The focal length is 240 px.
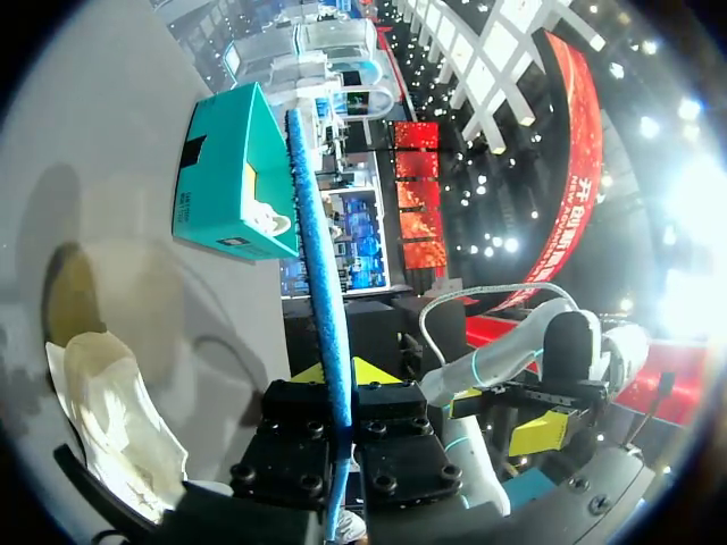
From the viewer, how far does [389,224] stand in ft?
21.745

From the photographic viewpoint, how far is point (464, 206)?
6.169m

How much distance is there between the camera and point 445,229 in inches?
256.23

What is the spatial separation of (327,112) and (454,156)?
3858 mm

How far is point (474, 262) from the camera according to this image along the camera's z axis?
19.192 feet

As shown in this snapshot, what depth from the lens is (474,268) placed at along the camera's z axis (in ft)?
19.194

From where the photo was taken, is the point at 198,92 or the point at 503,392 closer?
the point at 503,392

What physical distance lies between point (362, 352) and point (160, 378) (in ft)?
7.574

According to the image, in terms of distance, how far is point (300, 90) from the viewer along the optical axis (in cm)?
411.8

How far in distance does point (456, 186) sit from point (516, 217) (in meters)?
2.415

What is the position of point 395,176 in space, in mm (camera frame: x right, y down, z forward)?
(1194, -2730, 6547)

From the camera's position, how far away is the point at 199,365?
1.122 feet

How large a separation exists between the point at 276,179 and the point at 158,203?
17.79 inches

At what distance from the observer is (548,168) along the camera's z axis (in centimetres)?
331.2

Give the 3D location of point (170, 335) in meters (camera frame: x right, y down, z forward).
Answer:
(-0.285, 0.101, 0.283)

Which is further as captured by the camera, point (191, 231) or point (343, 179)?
point (343, 179)

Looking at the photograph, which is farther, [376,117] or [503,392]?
[376,117]

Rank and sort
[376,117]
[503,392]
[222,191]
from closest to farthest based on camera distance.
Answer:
[503,392] < [222,191] < [376,117]

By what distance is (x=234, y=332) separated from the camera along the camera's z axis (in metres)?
0.504

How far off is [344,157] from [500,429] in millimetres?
8376

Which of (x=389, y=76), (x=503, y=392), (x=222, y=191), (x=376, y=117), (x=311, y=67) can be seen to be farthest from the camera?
(x=376, y=117)

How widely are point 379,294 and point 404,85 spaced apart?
23.085ft

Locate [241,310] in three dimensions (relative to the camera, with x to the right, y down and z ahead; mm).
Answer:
(-286, 101, 555)
